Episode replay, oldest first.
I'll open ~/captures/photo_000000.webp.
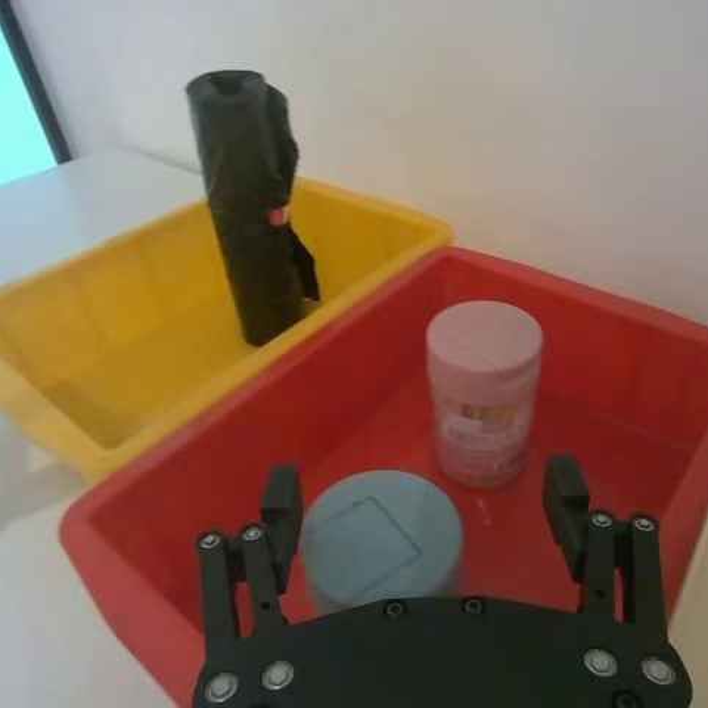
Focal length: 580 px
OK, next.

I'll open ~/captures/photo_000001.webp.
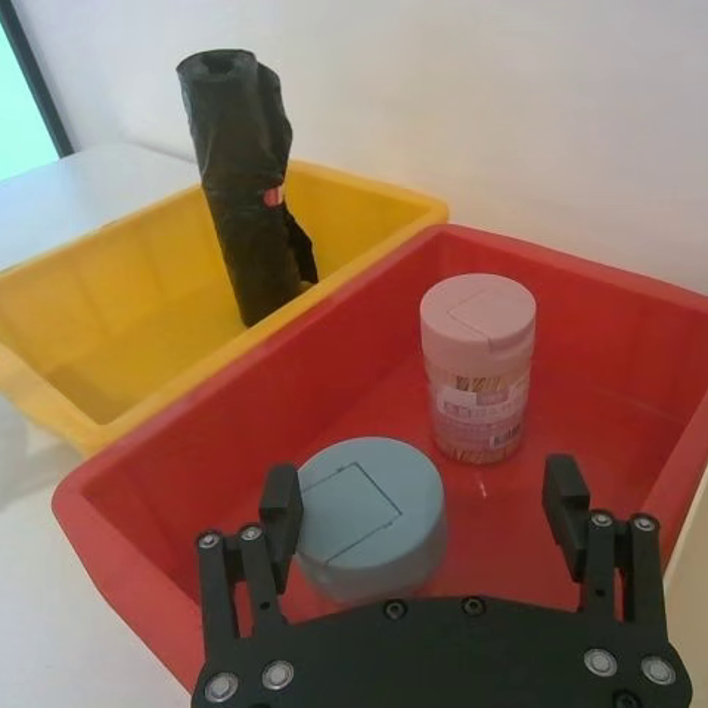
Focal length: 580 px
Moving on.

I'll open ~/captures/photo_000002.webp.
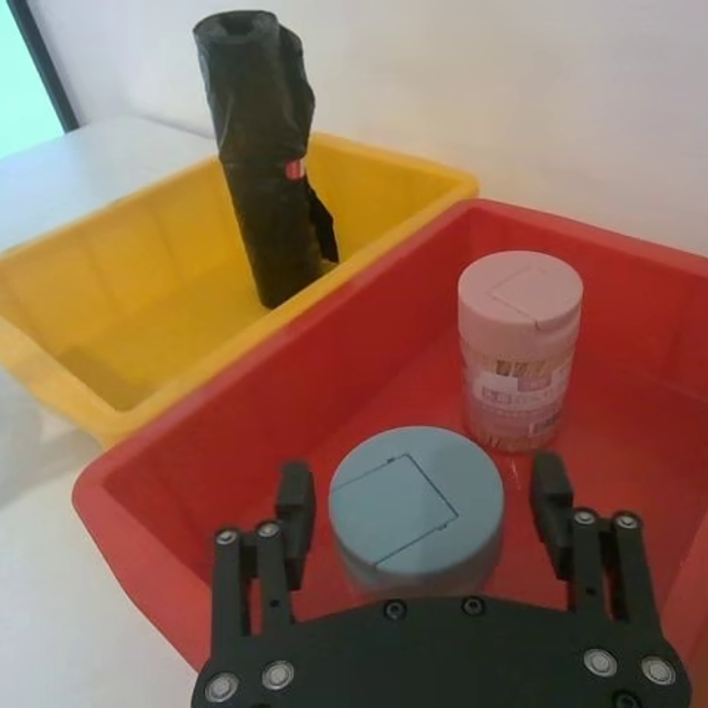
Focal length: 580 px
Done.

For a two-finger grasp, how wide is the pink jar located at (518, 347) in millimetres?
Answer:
45 mm, roughly.
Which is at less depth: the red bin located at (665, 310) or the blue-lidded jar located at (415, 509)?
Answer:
Closer: the blue-lidded jar
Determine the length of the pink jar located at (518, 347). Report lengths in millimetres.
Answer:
Around 89 mm, longest side.
